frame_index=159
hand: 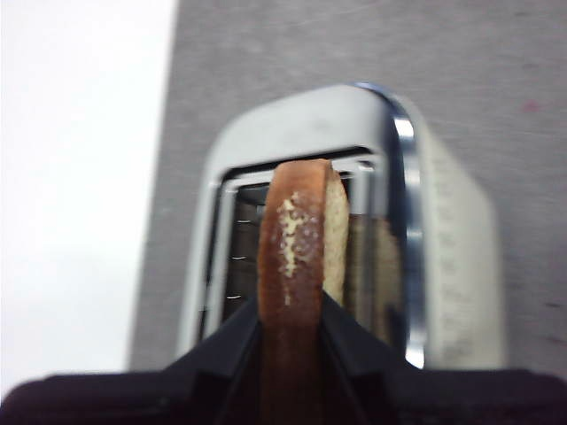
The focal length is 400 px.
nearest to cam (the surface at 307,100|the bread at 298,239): the bread at 298,239
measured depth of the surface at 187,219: 22.5 inches
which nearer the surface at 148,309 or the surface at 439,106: the surface at 439,106
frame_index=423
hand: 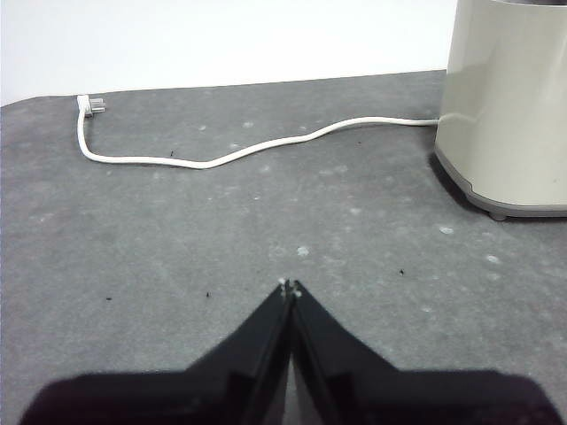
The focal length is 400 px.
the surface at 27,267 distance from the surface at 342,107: 18.0 inches
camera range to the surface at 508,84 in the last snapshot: 11.5 inches
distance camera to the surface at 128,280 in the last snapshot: 12.4 inches
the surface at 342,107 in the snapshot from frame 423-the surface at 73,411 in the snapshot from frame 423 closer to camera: the surface at 73,411 in the snapshot from frame 423
